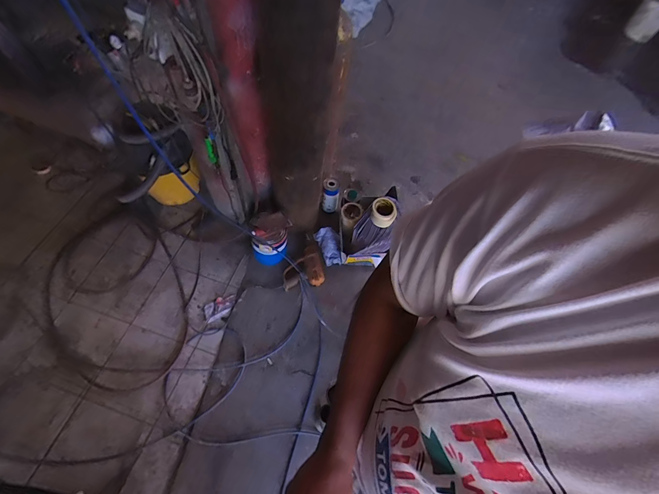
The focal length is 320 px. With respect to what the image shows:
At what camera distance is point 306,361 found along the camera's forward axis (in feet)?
4.591

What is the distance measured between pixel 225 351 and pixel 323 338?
425 mm

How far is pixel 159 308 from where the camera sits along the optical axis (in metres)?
1.464

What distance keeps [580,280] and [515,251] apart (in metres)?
0.032

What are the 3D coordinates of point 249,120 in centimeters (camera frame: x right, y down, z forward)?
(-28.5, -44.9, 114.2)

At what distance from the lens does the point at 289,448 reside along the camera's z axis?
1218 millimetres

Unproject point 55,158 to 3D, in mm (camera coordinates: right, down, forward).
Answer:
(-1566, -508, 1845)

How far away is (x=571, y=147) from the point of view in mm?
176

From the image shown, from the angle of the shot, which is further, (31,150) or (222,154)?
(31,150)

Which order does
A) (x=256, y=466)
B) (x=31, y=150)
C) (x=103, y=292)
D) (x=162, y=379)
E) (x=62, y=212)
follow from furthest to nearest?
(x=31, y=150)
(x=62, y=212)
(x=103, y=292)
(x=162, y=379)
(x=256, y=466)

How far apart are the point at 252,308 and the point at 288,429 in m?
0.515

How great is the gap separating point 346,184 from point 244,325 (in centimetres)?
99.2

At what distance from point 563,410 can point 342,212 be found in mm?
1425

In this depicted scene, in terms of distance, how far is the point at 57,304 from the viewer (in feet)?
4.705

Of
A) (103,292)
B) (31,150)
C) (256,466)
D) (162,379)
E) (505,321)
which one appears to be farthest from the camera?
(31,150)

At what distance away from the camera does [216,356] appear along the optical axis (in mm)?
1377

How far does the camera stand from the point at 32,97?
4.700 ft

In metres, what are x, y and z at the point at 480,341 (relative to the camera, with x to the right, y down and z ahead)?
(0.097, 0.060, 0.207)

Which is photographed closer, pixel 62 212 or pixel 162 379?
pixel 162 379

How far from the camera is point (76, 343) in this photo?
1.366 metres

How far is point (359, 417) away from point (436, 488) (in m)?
0.162

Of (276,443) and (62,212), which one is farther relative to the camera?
(62,212)

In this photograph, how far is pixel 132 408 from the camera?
50.08 inches
